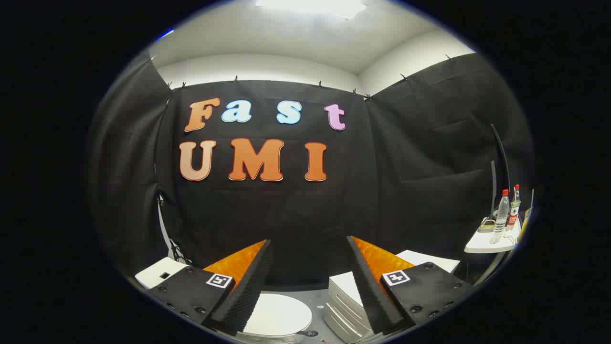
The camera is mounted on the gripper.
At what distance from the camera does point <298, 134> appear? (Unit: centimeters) 121.6 cm
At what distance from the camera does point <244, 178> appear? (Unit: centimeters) 107.2 cm
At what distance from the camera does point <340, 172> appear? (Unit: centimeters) 129.9 cm
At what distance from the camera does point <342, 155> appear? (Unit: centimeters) 132.2 cm
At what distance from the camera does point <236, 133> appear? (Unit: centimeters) 106.4 cm
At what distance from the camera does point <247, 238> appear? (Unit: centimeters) 105.9 cm
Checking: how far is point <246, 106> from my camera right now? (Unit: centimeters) 110.3 cm
